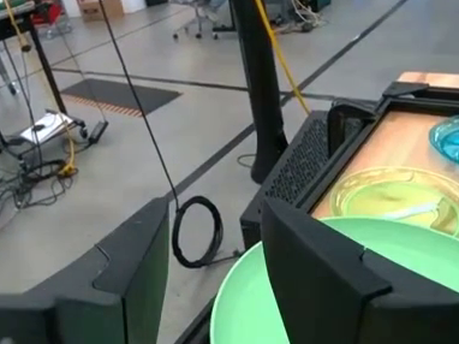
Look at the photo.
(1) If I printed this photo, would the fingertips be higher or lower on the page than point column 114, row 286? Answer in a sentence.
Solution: The fingertips are higher in the photo.
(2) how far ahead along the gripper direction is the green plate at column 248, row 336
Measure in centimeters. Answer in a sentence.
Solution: Measured along the approach axis, the fingertips are short of the green plate at column 248, row 336 by 14.4 cm.
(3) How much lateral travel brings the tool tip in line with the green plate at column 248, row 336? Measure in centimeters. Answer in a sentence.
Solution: In the left-right direction, the green plate at column 248, row 336 is displaced from the claw by 4.1 cm right.
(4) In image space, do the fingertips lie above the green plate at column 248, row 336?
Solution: Yes.
